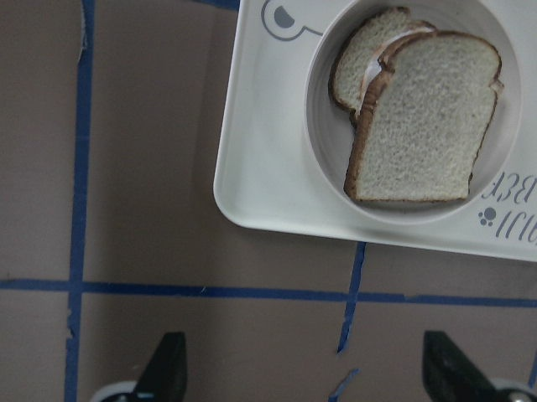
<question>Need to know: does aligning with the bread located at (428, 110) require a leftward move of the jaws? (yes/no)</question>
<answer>no</answer>
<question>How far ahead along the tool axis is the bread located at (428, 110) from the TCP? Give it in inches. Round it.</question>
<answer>6 inches</answer>
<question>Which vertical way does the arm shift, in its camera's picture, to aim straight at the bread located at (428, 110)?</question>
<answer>up</answer>
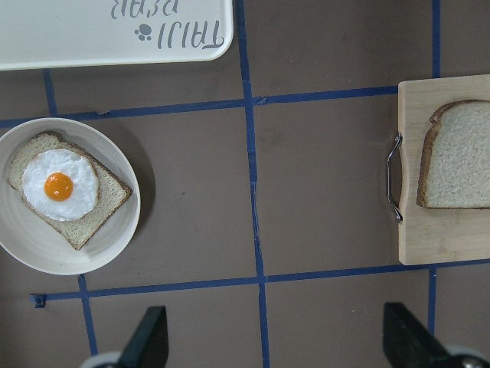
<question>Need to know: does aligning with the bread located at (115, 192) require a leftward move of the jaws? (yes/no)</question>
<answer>yes</answer>
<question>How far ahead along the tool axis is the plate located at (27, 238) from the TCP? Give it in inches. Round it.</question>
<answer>12 inches</answer>
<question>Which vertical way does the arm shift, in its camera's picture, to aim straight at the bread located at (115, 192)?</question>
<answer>up</answer>
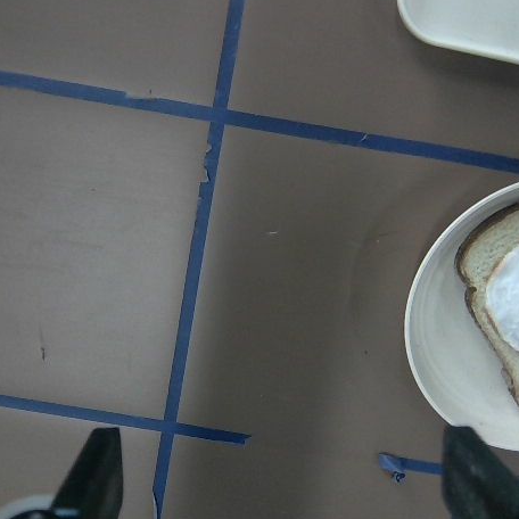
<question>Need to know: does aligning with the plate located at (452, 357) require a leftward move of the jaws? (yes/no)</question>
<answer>no</answer>
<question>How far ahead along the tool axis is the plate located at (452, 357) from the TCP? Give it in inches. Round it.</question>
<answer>9 inches</answer>
